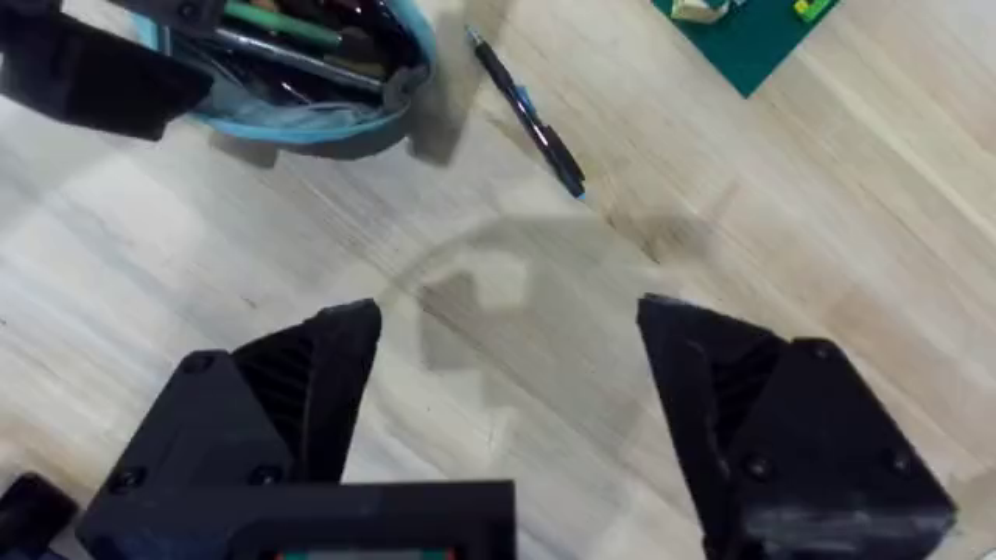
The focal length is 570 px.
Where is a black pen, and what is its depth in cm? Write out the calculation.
Location: (557, 156)
Opposite edges: (472, 28), (584, 195)
Apparent span = √((584 − 472)² + (195 − 28)²) = 201 px
Real span ≈ 14.3 cm
Depth = focal length × real span ÷ apparent span = 570 × 14.3 ÷ 201 = 40.6 cm
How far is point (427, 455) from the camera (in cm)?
43.2
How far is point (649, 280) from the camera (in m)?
0.429
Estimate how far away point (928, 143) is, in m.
0.430
